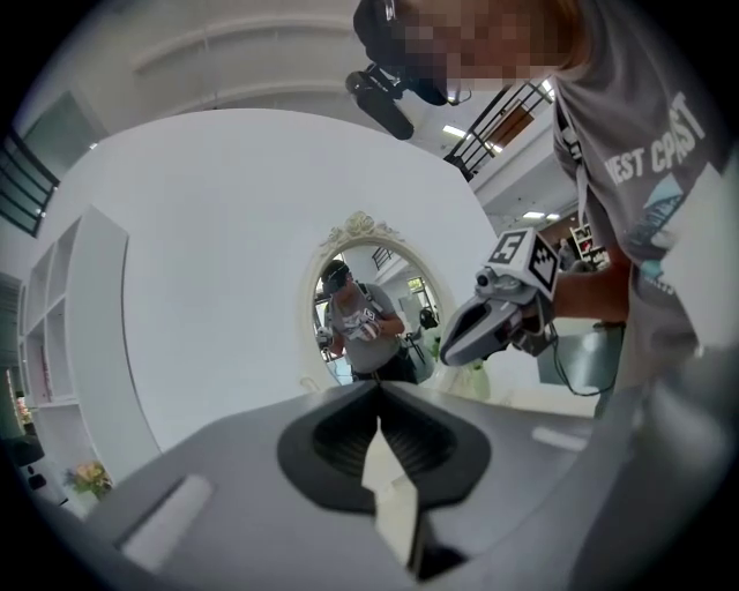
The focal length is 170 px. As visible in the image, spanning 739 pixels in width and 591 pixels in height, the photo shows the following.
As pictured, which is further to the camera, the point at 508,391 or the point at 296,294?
the point at 508,391

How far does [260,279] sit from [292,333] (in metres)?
0.182

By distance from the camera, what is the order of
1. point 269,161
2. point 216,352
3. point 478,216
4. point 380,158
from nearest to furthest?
1. point 216,352
2. point 269,161
3. point 380,158
4. point 478,216

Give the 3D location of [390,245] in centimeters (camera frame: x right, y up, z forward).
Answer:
(7.2, 17.8, 63.3)

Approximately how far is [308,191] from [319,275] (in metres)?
0.313

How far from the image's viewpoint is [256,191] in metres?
0.496

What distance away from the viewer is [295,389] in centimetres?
43.2

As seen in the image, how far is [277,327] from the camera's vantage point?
1.467ft

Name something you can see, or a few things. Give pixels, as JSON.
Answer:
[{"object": "mirror", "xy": [365, 305]}]

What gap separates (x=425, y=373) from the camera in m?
0.584

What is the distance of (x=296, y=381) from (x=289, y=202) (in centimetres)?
56.5

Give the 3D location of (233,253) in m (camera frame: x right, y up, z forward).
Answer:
(-0.425, 0.123, 0.450)

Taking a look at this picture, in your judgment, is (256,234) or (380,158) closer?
(256,234)

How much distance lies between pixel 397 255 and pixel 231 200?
64.1 centimetres

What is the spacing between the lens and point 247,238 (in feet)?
1.532

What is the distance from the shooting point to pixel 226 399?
385 millimetres

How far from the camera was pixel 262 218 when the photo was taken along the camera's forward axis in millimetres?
488

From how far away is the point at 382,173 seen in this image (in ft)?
2.287
